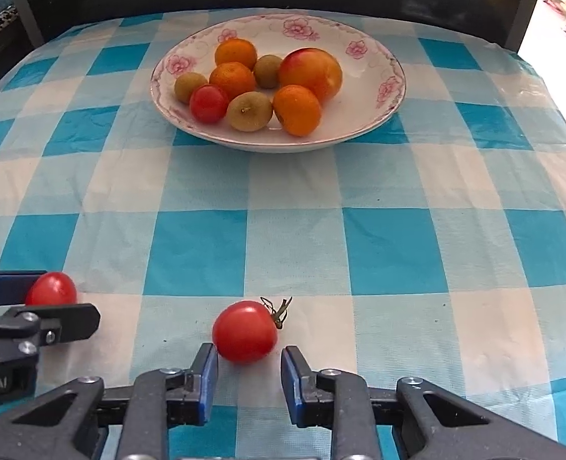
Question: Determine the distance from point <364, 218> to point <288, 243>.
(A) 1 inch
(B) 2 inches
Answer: B

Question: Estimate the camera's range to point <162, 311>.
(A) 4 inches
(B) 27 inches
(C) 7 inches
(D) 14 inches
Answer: C

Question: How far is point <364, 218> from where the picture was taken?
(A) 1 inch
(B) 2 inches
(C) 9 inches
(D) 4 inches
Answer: C

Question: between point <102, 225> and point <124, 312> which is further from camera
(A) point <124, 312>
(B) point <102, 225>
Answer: B

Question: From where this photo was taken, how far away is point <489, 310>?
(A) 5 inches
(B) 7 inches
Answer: B

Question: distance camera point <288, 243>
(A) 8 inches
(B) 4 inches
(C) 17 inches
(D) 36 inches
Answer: A

